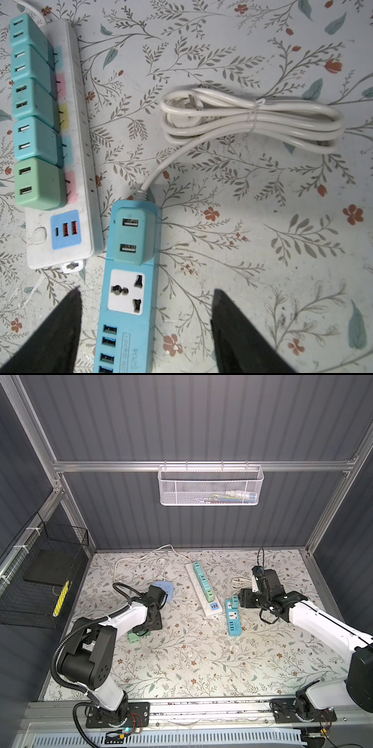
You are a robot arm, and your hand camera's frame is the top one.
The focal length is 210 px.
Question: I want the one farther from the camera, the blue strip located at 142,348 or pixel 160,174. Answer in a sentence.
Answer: For the blue strip located at 142,348 versus pixel 160,174, the deeper object is pixel 160,174.

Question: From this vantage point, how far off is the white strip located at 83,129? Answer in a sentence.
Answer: From where the picture was taken, the white strip located at 83,129 is about 9.2 inches away.

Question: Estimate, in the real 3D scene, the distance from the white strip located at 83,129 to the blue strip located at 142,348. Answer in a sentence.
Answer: Going straight from the white strip located at 83,129 to the blue strip located at 142,348 covers 8.7 inches.

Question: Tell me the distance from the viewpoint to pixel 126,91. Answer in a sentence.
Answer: Pixel 126,91 has a depth from the camera of 10.4 inches.

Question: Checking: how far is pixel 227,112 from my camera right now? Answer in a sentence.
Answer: The picture puts pixel 227,112 at a depth of 8.8 inches.

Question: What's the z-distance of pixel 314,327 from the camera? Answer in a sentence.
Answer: Pixel 314,327 has a depth from the camera of 8.4 inches.

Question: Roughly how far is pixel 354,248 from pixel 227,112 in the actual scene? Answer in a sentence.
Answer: Between pixel 354,248 and pixel 227,112, the distance is 6.5 inches.

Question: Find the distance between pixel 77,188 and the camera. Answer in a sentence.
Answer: The picture puts pixel 77,188 at a depth of 8.3 inches.

